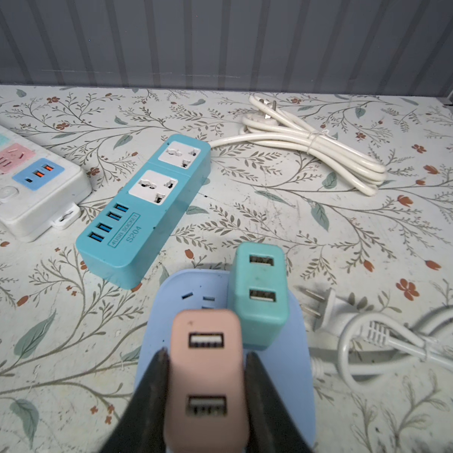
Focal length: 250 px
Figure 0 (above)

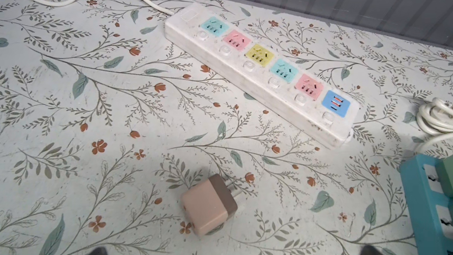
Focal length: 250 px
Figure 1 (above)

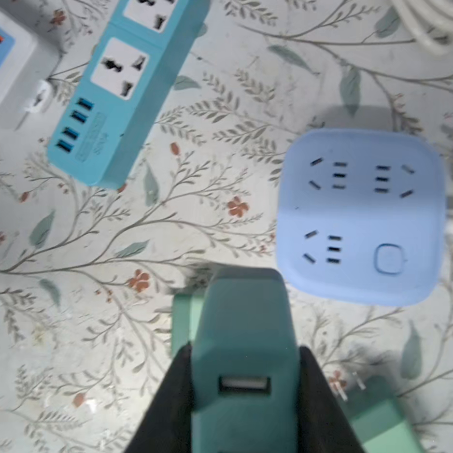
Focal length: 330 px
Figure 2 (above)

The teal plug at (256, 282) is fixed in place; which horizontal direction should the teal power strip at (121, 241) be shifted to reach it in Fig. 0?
right

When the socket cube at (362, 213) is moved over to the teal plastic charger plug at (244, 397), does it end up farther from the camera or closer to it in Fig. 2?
closer

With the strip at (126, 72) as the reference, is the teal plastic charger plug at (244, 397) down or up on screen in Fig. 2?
down

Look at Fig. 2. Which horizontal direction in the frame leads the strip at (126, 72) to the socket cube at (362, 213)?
right

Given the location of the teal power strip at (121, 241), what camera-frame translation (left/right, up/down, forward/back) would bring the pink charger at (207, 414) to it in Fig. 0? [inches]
left by 2.5, up by 1.5, forward by 4.6

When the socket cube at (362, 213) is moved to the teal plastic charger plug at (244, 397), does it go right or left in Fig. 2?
left

